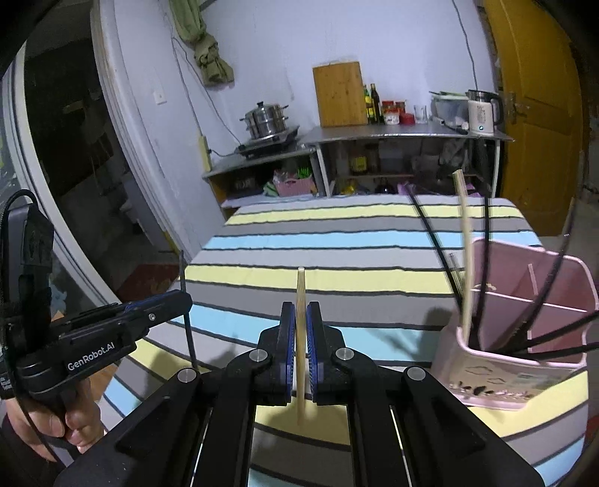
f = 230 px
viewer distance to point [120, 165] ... 2.16m
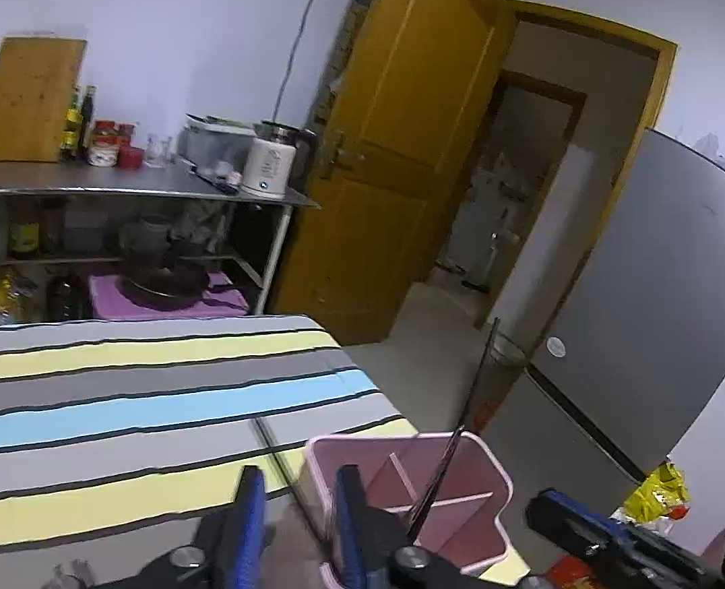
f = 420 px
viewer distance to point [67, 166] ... 1.02m
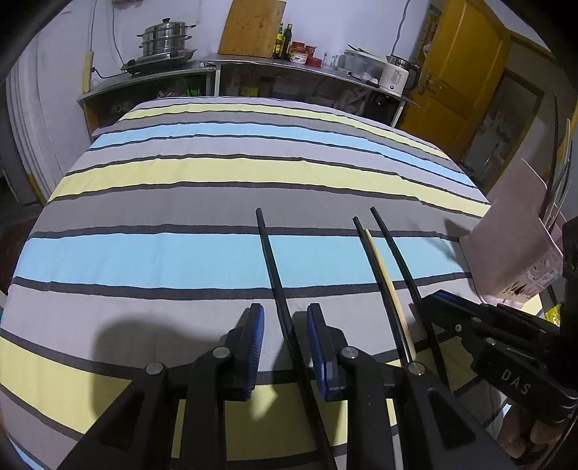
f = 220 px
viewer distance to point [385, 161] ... 0.28m
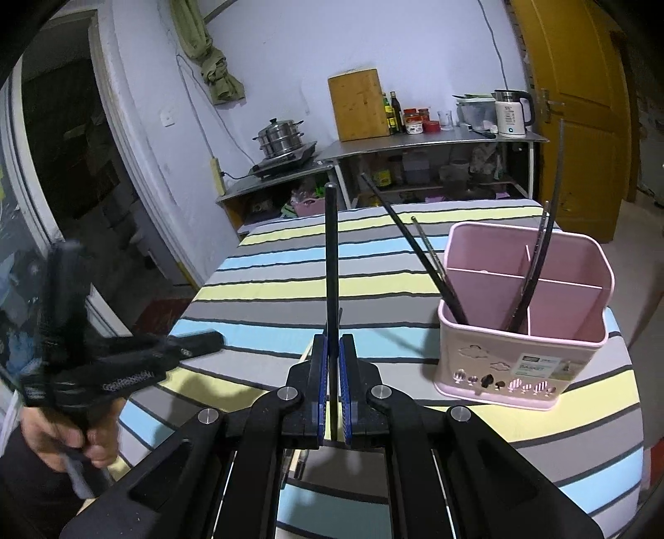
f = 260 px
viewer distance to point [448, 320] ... 0.18m
